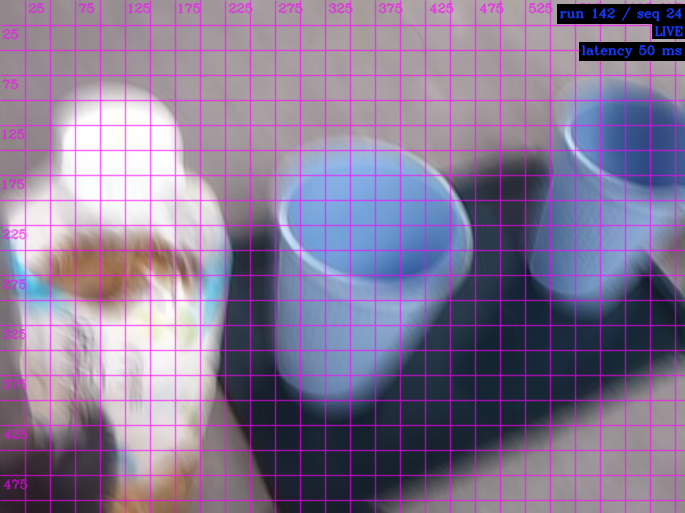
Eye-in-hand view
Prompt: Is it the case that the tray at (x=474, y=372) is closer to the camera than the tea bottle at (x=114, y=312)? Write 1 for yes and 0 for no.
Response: 0

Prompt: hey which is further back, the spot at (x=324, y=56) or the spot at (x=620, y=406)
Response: the spot at (x=324, y=56)

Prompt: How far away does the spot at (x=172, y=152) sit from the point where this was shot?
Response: 256 millimeters

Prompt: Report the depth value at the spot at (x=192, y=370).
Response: 314 millimeters

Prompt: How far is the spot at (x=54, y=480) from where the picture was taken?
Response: 112 millimeters

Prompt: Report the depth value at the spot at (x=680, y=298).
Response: 539 millimeters

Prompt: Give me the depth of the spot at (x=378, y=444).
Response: 445 millimeters

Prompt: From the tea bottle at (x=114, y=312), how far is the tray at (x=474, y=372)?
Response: 255 millimeters

